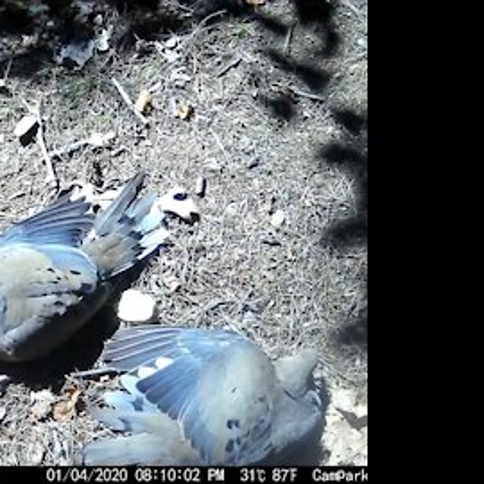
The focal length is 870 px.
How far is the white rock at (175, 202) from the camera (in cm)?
307.2
